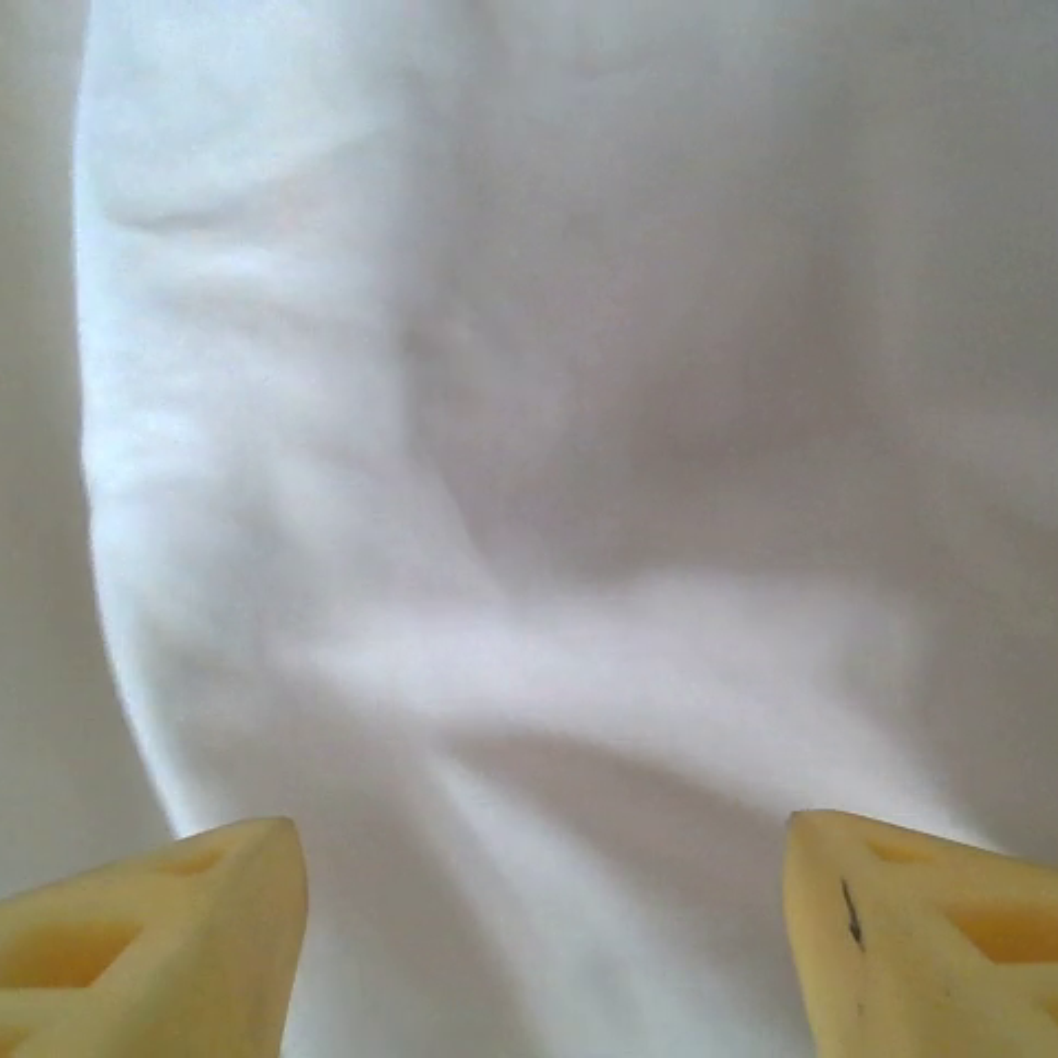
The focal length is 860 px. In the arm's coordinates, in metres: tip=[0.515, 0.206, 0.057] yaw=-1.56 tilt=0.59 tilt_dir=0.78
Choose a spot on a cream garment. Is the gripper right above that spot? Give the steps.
Cream garment: at (655, 428)
Where the gripper would land: (648, 759)
Gap right in the picture ≈ 0.003 m
Gap up in the picture ≈ 0.049 m
Picture right, in the arm's axes = (cos(yaw), sin(yaw)) = (cos(-1.56), sin(-1.56)) = (0.011, -1.000)
Picture up, in the arm's axes = (-sin(yaw), cos(yaw)) = (1.000, 0.011)
Move = gap right × picture right + gap up × picture up = 0.003 × (0.011, -1.000) + 0.049 × (1.000, 0.011) = (0.049, -0.002) m
Goal = tip + move = (0.515, 0.206) + (0.049, -0.002) = (0.564, 0.204) m
Distance to move = √(0.049² + (-0.002)²) = 0.049 m
Lined up (within 0.02 m)? 0.049 ≥ 0.02, so no
